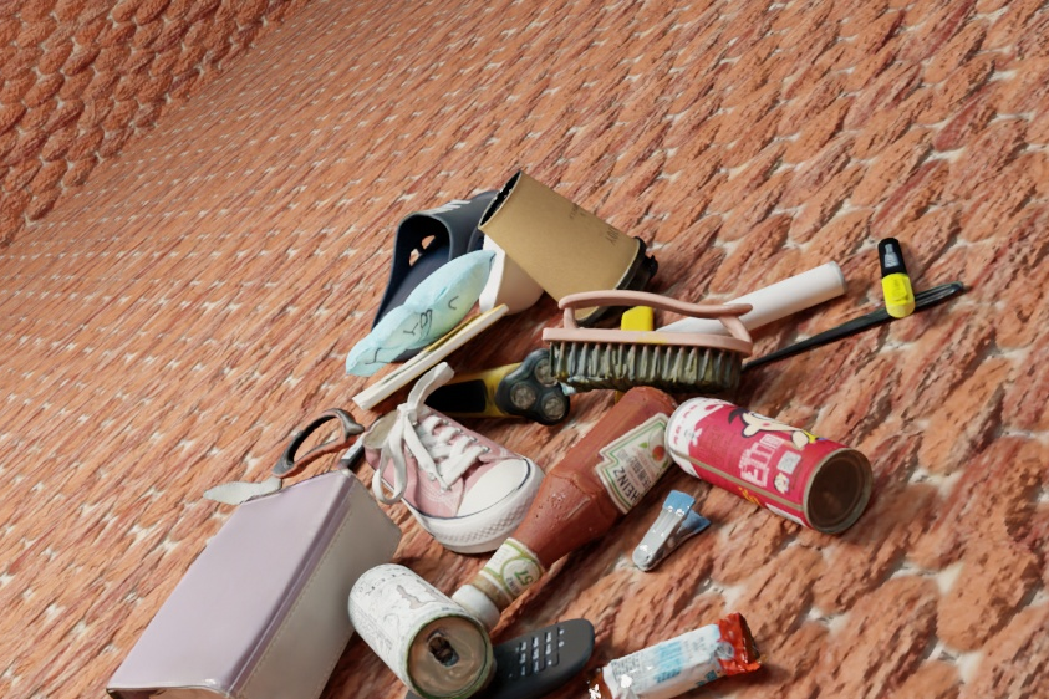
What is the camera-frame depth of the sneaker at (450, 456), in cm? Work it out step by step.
Opposite edges: (386, 414), (507, 537)
Physical size across the line of sight ≈ 13.4 cm
Size in the image = sqrt((507 - 386)^2 + (537 - 414)^2) = 173 px
Focal length ≈ 1140 px
Depth = focal length * physical size / size in the image = 1140 * 13.4 / 173 = 88.3 cm
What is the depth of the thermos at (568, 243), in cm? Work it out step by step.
Opposite edges: (491, 204), (643, 289)
Physical size across the line of sight ≈ 15.0 cm
Size in the image = sqrt((643 - 491)^2 + (289 - 204)^2) = 174 px
Depth = focal length * physical size / size in the image = 1140 * 15.0 / 174 = 98.3 cm
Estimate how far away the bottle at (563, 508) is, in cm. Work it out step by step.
Opposite edges: (467, 612), (675, 404)
Physical size across the line of sight ≈ 20.0 cm
Size in the image = sqrt((675 - 467)^2 + (612 - 404)^2) = 294 px
Depth = focal length * physical size / size in the image = 1140 * 20.0 / 294 = 77.6 cm
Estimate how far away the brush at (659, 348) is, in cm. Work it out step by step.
Opposite edges: (542, 337), (752, 345)
Physical size across the line of sight ≈ 15.2 cm
Size in the image = sqrt((752 - 542)^2 + (345 - 337)^2) = 210 px
Depth = focal length * physical size / size in the image = 1140 * 15.2 / 210 = 82.5 cm
